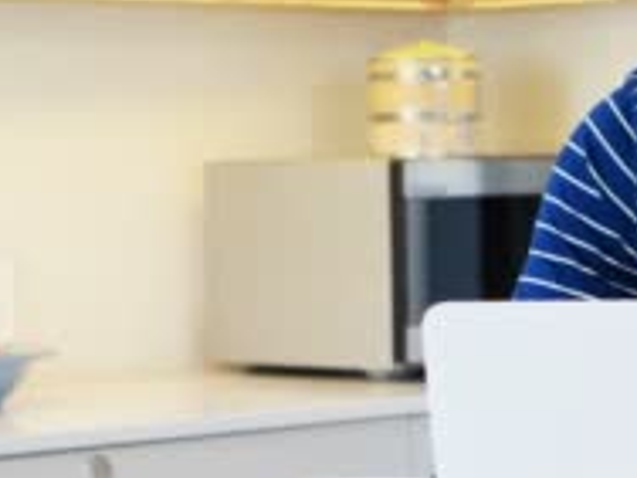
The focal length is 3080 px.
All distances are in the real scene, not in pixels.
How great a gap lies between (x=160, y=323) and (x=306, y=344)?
0.28 meters

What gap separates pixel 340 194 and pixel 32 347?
469mm

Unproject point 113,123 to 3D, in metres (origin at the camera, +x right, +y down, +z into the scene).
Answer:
(-0.28, -0.16, 4.30)

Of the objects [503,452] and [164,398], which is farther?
[164,398]

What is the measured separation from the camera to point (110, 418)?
3634 millimetres

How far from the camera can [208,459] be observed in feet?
11.9

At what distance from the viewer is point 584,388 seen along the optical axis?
4.98 ft

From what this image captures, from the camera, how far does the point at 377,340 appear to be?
4.06 meters

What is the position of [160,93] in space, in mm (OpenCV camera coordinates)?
(-222, -206, 4365)

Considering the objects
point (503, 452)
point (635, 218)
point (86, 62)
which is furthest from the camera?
point (86, 62)

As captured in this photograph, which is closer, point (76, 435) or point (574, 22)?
point (76, 435)

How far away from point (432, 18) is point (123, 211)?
2.16 ft

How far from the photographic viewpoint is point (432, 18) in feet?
15.4

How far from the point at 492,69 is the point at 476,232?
0.61m

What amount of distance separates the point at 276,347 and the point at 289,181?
0.75 feet

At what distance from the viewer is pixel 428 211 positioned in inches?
160

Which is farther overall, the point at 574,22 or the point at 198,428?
the point at 574,22

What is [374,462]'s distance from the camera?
3.83 meters

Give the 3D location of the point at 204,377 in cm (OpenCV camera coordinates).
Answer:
(-16, 19, 425)

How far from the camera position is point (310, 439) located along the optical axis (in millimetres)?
3753

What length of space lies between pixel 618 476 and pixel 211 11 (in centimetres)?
296

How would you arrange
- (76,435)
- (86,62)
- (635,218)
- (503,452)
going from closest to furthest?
(503,452)
(635,218)
(76,435)
(86,62)

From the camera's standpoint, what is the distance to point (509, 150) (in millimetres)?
4617
